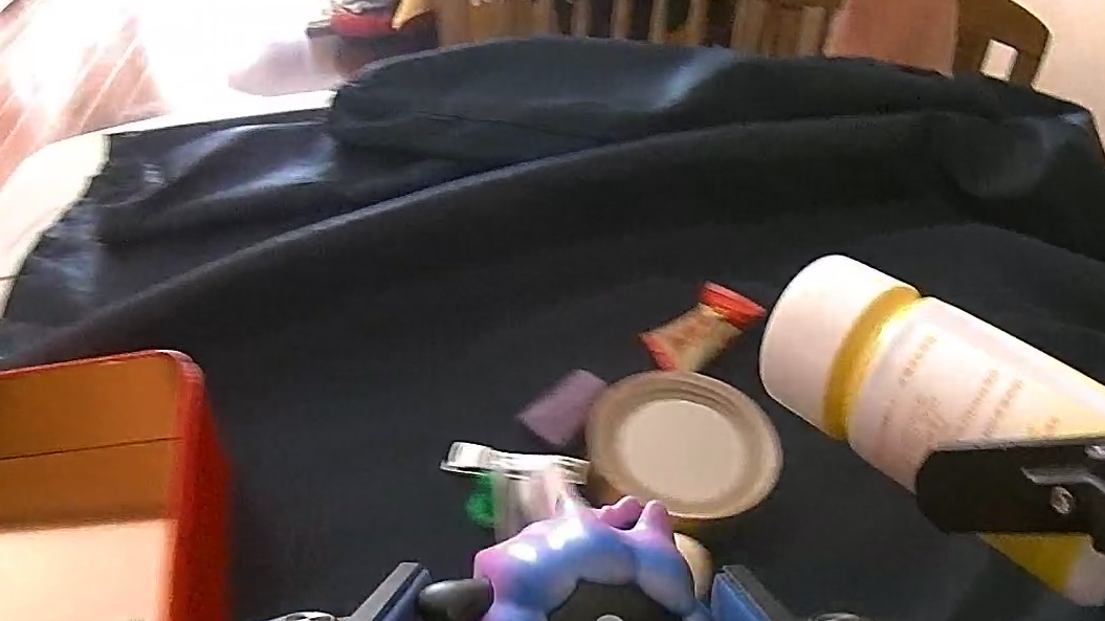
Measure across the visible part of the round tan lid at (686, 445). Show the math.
Physical span ≈ 8.1 cm
Endpoints: (595, 403), (775, 486)
Span in pixels = √((775 - 595)² + (486 - 403)²) = 198 px
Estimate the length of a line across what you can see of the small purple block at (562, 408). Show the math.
Physical span ≈ 3.9 cm
Endpoints: (537, 438), (592, 373)
Span in pixels = √((592 - 537)² + (438 - 373)²) = 85 px
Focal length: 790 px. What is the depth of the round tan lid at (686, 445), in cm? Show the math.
Distance = focal length × physical span / span in pixels = 790 × 8.1 / 198 = 32.3 cm
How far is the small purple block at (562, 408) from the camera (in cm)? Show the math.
Distance = focal length × physical span / span in pixels = 790 × 3.9 / 85 = 36.2 cm
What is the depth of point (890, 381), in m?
0.17
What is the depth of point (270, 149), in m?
0.47
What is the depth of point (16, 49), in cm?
251.9
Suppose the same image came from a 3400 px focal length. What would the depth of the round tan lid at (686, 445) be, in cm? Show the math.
Distance = focal length × physical span / span in pixels = 3400 × 8.1 / 198 = 139.1 cm
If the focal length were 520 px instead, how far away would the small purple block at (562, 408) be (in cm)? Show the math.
Distance = focal length × physical span / span in pixels = 520 × 3.9 / 85 = 23.9 cm
